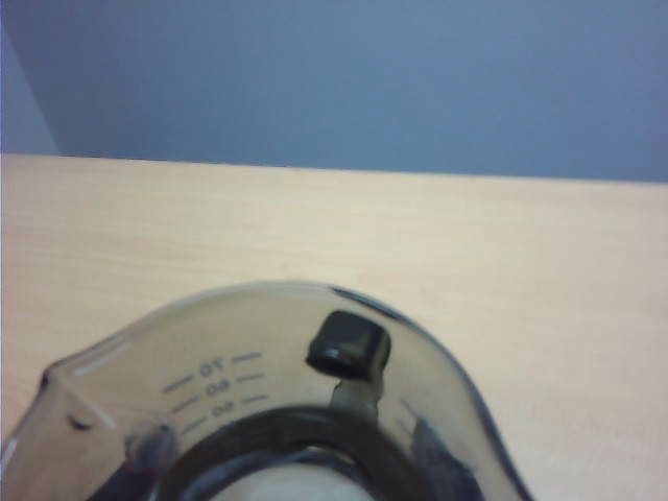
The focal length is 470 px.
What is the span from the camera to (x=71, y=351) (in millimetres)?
324

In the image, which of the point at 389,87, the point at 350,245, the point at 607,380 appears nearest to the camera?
the point at 607,380

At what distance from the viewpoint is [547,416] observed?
0.830 feet

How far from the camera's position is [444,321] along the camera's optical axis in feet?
1.045

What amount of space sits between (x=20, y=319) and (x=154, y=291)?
98 millimetres

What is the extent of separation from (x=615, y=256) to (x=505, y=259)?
81mm

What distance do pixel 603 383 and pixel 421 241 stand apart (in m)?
0.176

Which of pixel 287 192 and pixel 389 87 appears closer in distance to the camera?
pixel 287 192

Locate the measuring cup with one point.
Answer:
(283, 365)

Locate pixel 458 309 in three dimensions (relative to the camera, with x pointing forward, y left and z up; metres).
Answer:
(0.327, -0.082, -0.042)

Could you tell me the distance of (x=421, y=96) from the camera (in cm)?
56.0

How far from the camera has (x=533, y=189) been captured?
0.461 m

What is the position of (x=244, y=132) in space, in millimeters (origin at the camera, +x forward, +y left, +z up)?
(641, 129, 158)

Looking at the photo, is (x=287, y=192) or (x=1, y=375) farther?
(x=287, y=192)

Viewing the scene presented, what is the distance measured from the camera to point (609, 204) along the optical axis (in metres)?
0.426

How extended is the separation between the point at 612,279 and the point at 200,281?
30.8 cm

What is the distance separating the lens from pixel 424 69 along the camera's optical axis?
541 millimetres

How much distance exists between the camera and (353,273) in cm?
37.1
